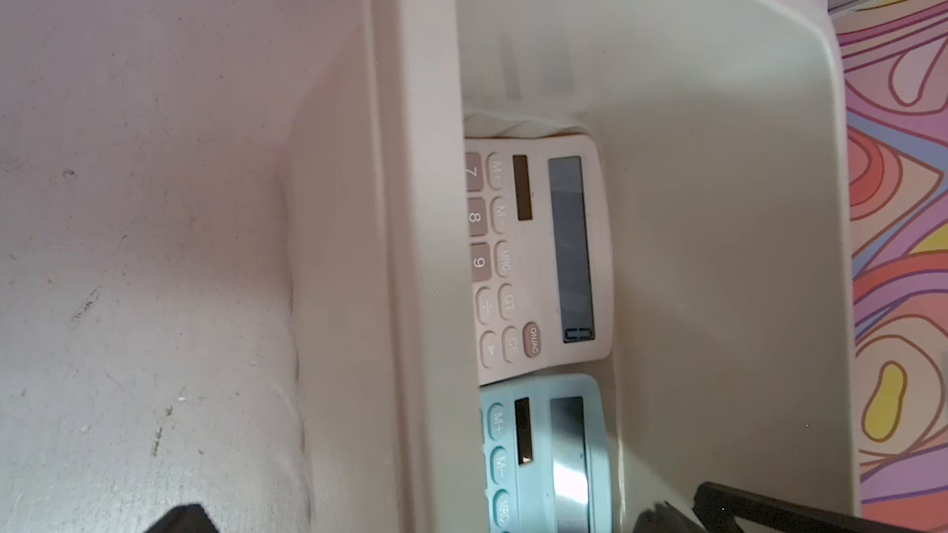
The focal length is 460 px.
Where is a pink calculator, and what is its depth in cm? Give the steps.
Position in the image: (536, 253)
Edges: (534, 139), (547, 366)
Apparent size = sqrt((547 - 534)^2 + (366 - 139)^2) = 227 px
True size: about 11.2 cm
Depth = focal length * true size / apparent size = 460 * 11.2 / 227 = 22.7 cm
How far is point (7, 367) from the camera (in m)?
0.154
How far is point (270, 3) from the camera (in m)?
0.202
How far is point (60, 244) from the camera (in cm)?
16.2
